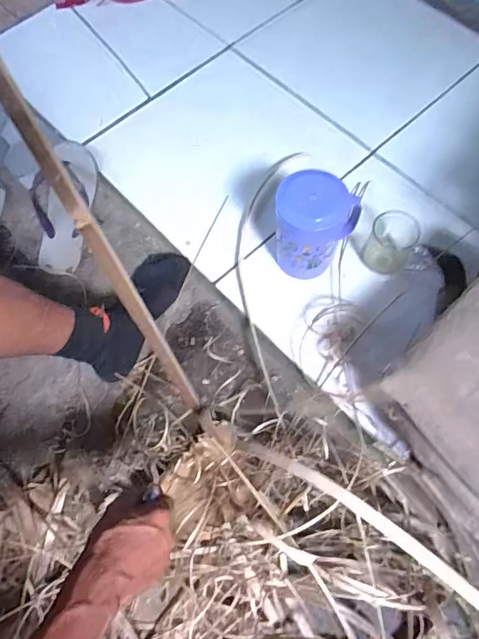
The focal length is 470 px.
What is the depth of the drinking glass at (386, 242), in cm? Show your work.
Opposite edges: (404, 211), (377, 273)
Real size ≈ 11.0 cm
Size in pixels = √((404 - 377)² + (273 - 211)²) = 68 px
Depth = focal length · real size / size in pixels = 470 · 11.0 / 68 = 76.0 cm
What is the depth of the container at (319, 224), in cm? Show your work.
Opposite edges: (312, 169), (312, 278)
Real size ≈ 16.8 cm
Size in pixels = 278 - 169 = 109 px
Depth = focal length · real size / size in pixels = 470 · 16.8 / 109 = 72.4 cm
